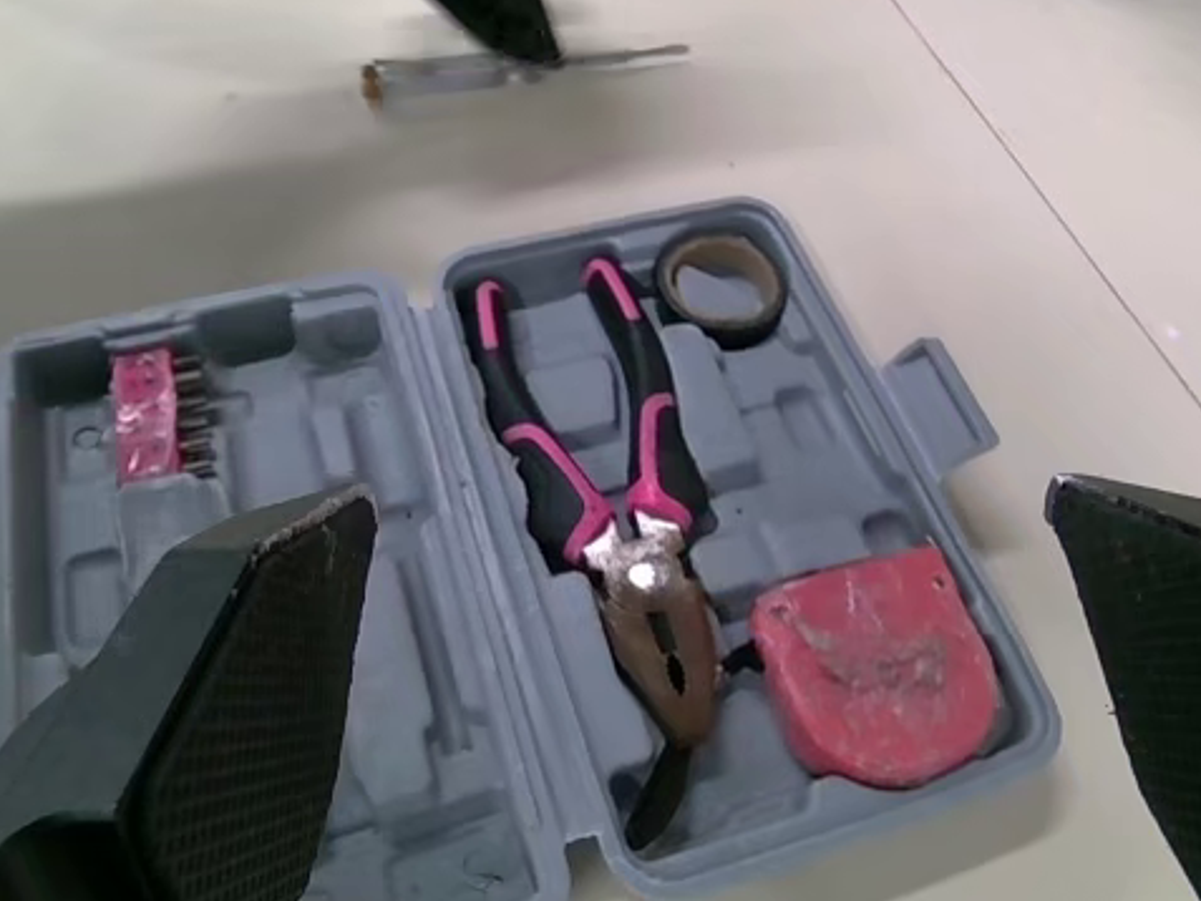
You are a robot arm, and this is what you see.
Operator: What's the red tape measure seen at (877, 673)'s width? (Unit: cm)
Robot: 5.7 centimetres
Operator: Which is at a greater distance from the camera, the red tape measure seen at (877, 673) or the small dark tape roll seen at (713, 283)?
Robot: the small dark tape roll
Operator: The pink-and-black pliers seen at (660, 464) — depth? (Unit: cm)
Robot: 27.9 centimetres
